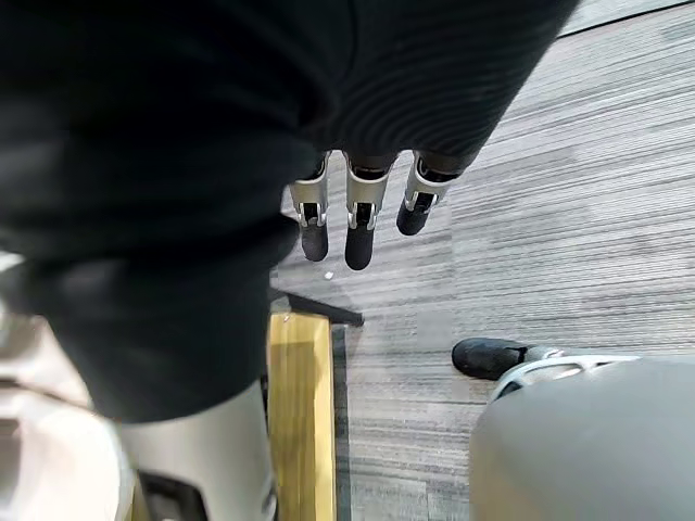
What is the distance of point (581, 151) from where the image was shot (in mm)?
531

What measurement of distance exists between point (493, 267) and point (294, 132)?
0.57 meters

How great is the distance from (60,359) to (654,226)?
71.8 cm

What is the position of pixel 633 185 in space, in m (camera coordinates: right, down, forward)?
(0.444, -0.129, 0.490)

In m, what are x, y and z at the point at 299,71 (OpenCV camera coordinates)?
(-0.005, -0.027, 0.044)

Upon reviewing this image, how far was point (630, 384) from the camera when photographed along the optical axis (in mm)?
109

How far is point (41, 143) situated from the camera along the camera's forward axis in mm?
34

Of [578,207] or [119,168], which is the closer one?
[119,168]

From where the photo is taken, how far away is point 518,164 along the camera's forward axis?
57.1cm

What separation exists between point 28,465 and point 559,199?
71.0 cm

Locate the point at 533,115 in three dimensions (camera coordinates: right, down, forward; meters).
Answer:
(0.343, -0.273, 0.576)

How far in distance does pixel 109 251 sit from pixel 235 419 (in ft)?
0.12

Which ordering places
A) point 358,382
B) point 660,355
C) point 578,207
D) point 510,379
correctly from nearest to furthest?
point 510,379
point 660,355
point 578,207
point 358,382

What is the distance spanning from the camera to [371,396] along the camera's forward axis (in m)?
0.61

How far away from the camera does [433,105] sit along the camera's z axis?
6.5cm

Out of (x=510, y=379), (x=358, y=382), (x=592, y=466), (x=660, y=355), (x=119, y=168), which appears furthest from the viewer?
(x=358, y=382)

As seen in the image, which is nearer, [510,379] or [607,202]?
[510,379]

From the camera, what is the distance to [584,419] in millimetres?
103

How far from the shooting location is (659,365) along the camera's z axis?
0.382 feet

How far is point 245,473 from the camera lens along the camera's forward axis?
61 millimetres

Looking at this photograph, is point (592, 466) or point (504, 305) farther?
point (504, 305)

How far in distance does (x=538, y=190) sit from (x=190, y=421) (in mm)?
631

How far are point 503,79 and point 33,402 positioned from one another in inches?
13.87
